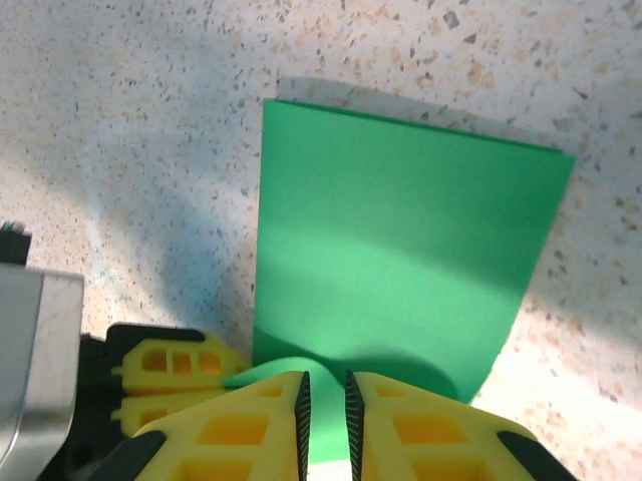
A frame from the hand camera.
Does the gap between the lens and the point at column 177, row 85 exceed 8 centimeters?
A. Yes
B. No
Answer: A.
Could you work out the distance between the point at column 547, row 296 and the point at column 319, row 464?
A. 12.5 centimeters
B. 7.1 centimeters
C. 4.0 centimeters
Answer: A.
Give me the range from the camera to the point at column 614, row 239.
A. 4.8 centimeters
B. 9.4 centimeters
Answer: B.
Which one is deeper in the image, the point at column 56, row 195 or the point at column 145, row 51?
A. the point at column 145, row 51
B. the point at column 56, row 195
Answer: B.
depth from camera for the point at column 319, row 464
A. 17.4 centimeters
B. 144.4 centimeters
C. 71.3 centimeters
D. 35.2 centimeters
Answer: A.
